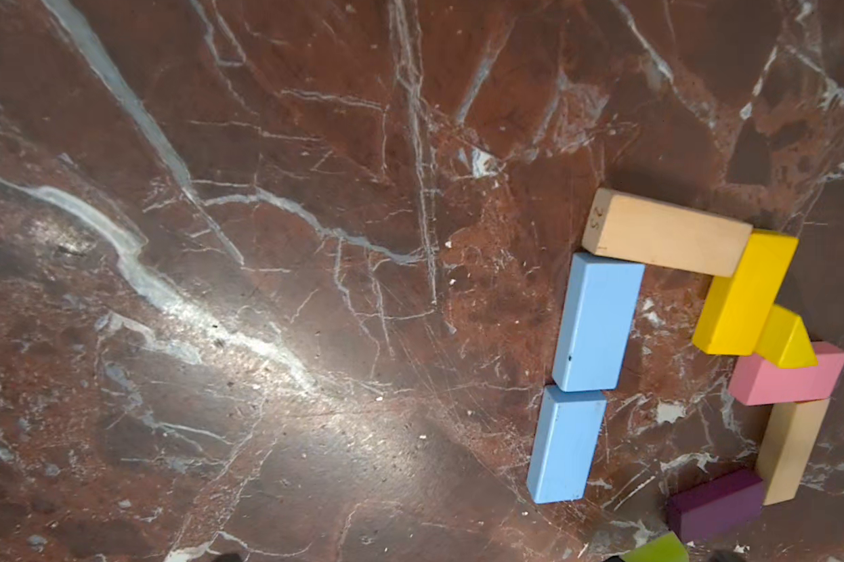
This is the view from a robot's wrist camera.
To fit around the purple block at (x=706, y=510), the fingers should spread 33 millimeters.
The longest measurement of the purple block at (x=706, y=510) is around 67 millimeters.
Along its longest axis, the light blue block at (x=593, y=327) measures 61 millimeters.
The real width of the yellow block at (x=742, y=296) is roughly 33 millimeters.
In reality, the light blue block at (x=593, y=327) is 32 millimeters wide.
